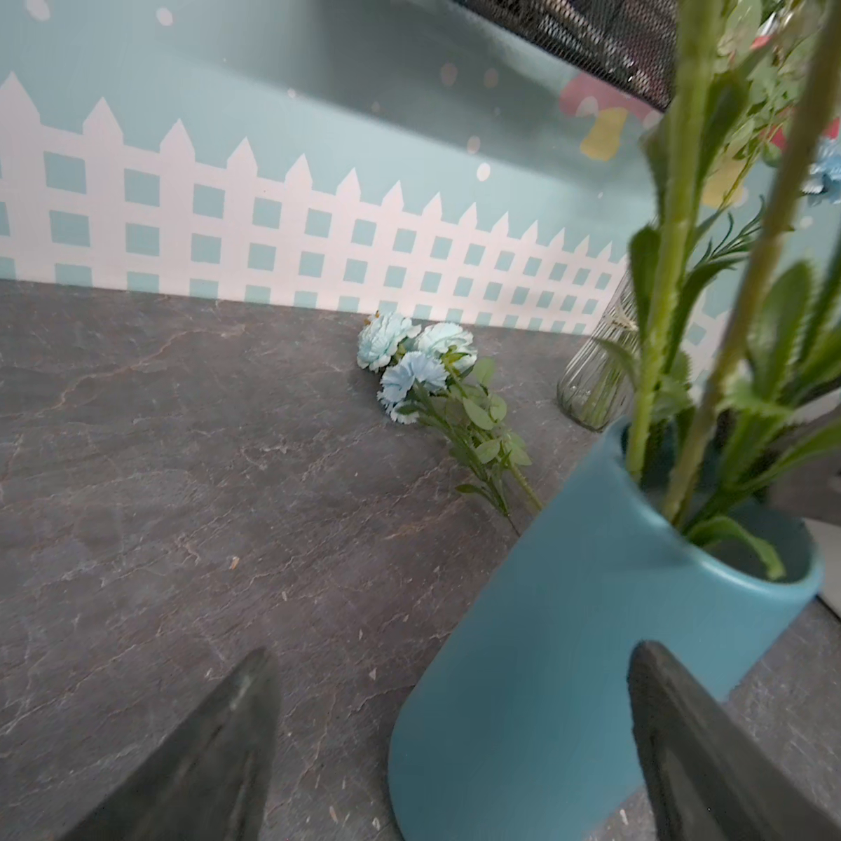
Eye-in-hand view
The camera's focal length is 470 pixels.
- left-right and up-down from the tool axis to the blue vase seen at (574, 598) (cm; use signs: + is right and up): 3.7, -2.6
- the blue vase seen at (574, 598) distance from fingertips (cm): 6.1
